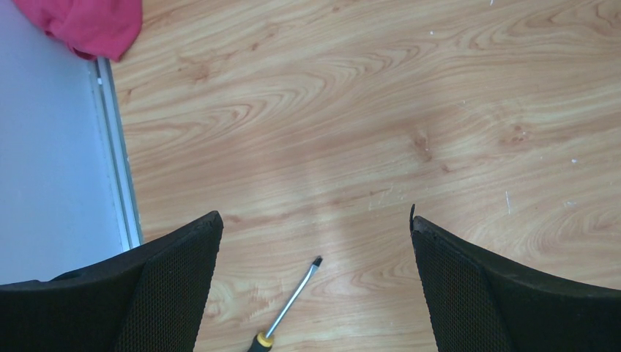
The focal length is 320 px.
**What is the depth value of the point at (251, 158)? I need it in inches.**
13.5in from the camera.

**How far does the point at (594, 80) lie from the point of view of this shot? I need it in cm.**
Looks like 29.5cm.

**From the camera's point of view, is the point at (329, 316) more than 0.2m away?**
yes

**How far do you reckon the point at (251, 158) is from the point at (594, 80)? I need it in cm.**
Straight line: 34.3cm.

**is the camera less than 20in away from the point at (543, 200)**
yes

